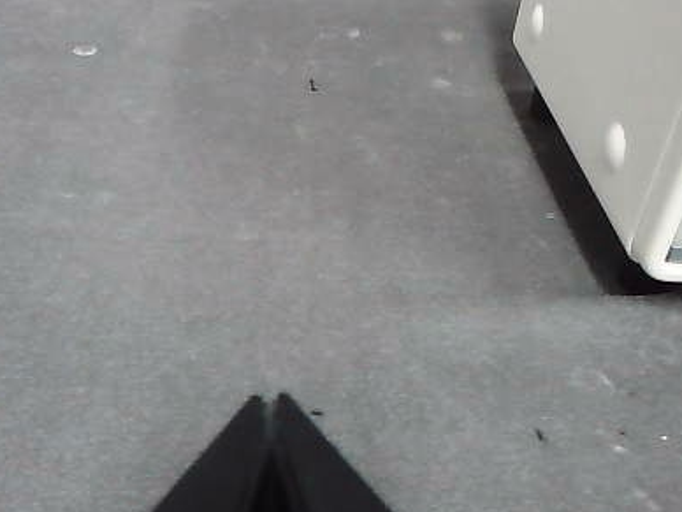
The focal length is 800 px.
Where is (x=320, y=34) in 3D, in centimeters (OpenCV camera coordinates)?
(-1.3, -14.6, 51.9)

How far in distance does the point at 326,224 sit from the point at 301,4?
26.3 centimetres

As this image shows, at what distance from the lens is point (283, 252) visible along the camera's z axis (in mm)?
337

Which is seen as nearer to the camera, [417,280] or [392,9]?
[417,280]

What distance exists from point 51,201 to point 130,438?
5.57 inches

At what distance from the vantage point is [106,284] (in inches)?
12.19

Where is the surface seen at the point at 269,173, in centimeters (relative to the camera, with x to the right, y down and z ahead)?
(-3.4, -4.0, 38.3)

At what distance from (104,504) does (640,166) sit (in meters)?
0.217

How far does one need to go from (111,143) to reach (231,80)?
96mm

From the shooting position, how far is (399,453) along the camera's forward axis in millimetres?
261

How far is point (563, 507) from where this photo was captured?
0.252 metres

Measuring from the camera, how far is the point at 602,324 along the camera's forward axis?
0.320 m

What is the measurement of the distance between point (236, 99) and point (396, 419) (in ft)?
0.768

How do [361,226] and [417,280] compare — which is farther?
[361,226]

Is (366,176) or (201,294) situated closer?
(201,294)

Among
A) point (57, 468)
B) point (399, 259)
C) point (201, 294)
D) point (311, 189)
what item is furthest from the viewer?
point (311, 189)

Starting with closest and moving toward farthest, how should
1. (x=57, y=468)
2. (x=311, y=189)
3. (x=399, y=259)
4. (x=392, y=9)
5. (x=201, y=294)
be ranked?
(x=57, y=468) < (x=201, y=294) < (x=399, y=259) < (x=311, y=189) < (x=392, y=9)

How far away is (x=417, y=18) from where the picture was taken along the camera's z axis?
55.3 centimetres

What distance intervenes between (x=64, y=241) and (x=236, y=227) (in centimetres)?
7.3

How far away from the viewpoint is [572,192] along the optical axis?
1.289 feet

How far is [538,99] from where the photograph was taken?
1.485 ft

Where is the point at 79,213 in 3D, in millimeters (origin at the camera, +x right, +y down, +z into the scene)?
(-115, -19, 344)

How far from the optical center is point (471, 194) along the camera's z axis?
38.4 cm
